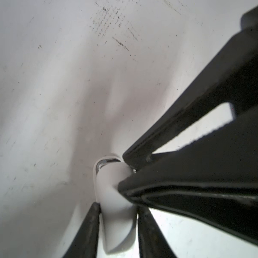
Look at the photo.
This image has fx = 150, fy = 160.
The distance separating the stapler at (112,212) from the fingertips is 0.01 m.
